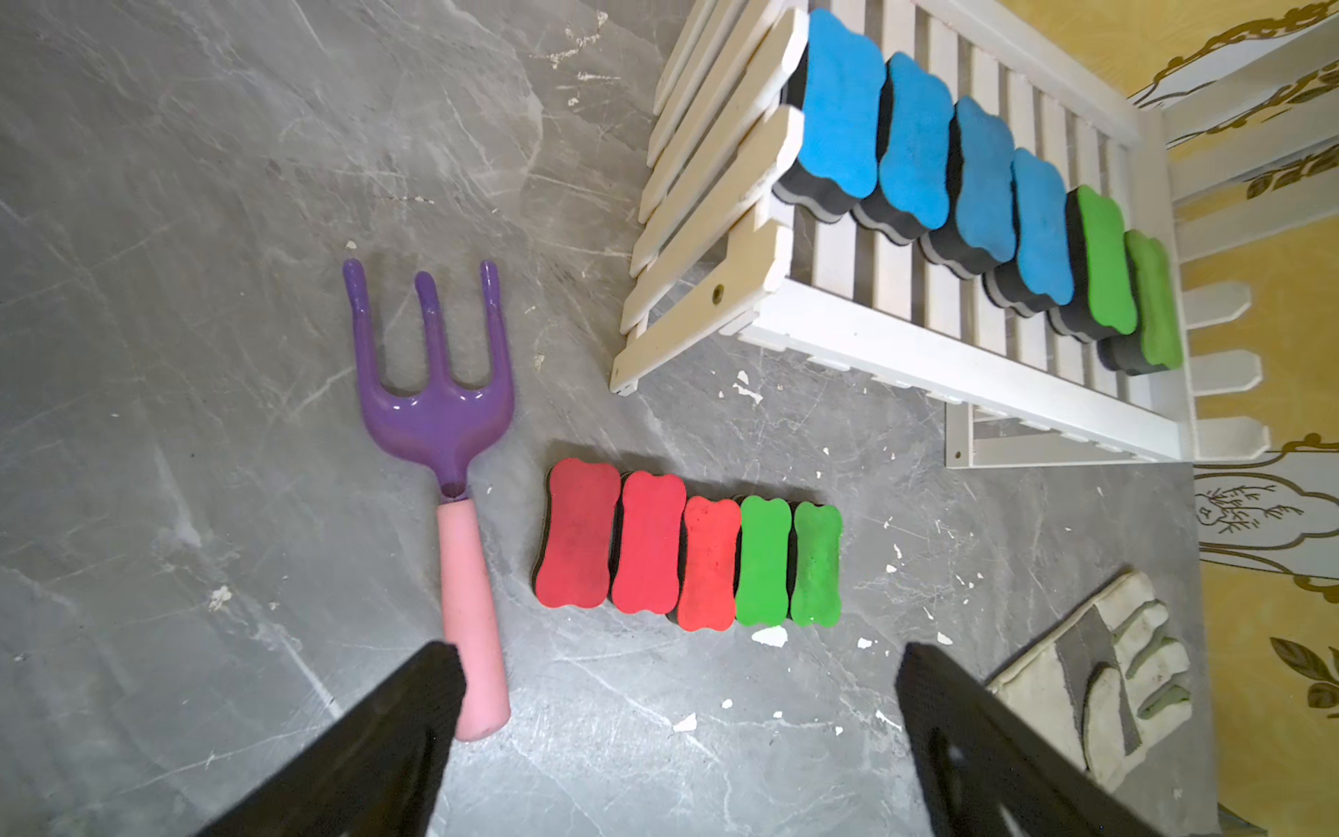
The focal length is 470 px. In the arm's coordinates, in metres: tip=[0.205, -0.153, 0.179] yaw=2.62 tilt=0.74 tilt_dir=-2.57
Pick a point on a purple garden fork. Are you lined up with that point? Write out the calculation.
Purple garden fork: pixel (434, 406)
Spot straight below the gripper: (552, 563)
Error right in the image ≈ -0.061 m
Error up in the image ≈ 0.074 m
Image right, in the arm's axes = (cos(yaw), sin(yaw)) = (cos(2.62), sin(2.62)) = (-0.867, 0.498)
Image up, in the arm's axes = (-sin(yaw), cos(yaw)) = (-0.498, -0.867)
Move = error right * image right + error up * image up = -0.061 * (-0.867, 0.498) + 0.074 * (-0.498, -0.867) = (0.016, -0.095) m
Goal = tip + move = (0.205, -0.153) + (0.016, -0.095) = (0.221, -0.248) m
Distance to move = sqrt(0.016^2 + (-0.095)^2) = 0.096 m
Lined up (within 0.02 m)? 0.096 >= 0.02, so no
